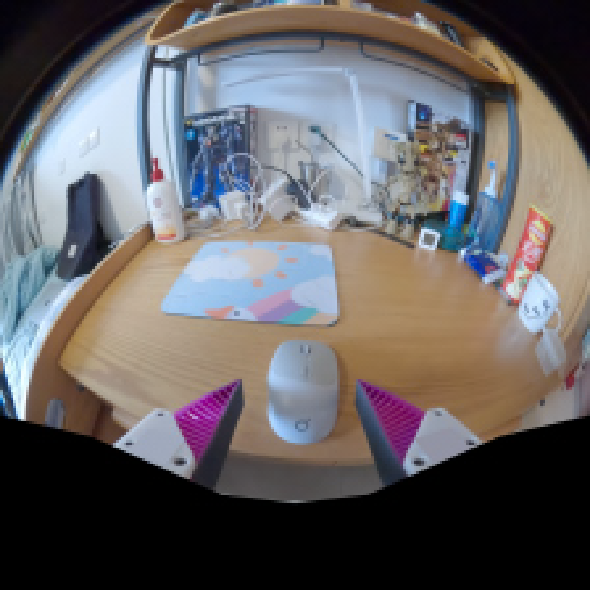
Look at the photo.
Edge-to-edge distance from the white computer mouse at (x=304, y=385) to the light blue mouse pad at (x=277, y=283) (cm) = 5.5
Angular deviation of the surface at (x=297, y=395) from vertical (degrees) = 78
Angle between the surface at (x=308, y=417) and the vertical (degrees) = 50
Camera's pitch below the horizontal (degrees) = 40
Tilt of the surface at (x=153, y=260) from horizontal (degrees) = 0
